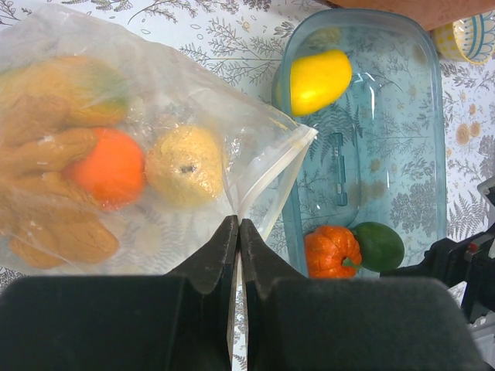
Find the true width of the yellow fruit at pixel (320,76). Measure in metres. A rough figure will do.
0.06 metres
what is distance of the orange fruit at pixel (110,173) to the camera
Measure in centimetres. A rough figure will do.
24 centimetres
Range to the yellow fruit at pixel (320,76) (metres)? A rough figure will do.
0.34 metres
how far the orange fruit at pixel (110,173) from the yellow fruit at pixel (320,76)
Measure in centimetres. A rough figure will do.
25 centimetres
